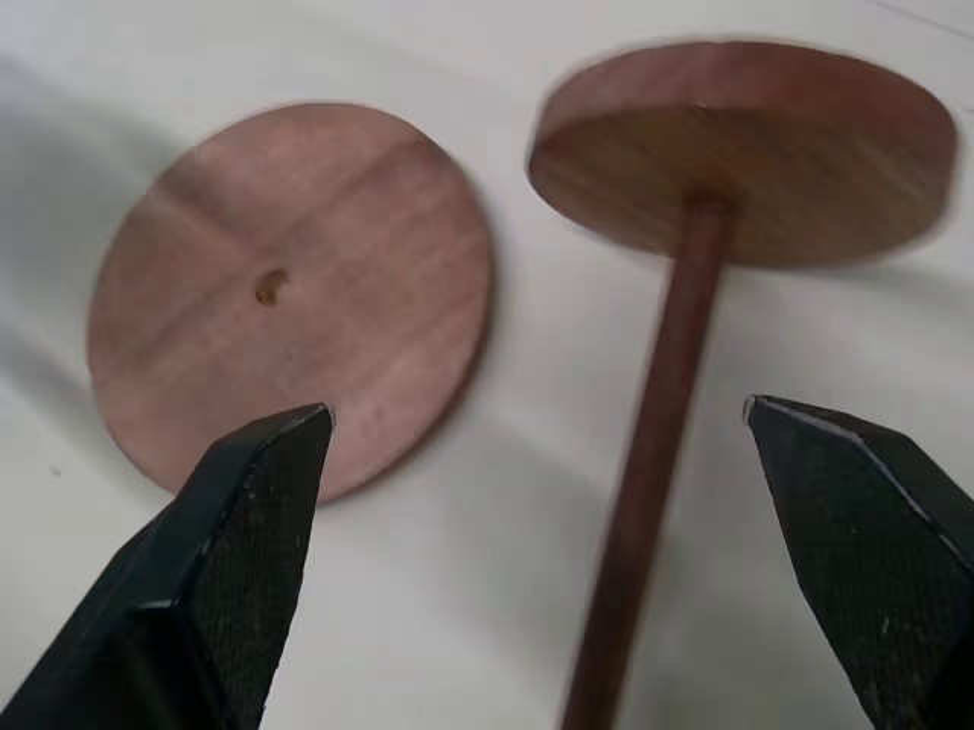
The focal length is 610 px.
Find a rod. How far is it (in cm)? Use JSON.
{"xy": [655, 440], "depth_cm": 13.5}
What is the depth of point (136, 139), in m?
0.24
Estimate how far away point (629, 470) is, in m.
0.14
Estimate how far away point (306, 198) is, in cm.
21.0
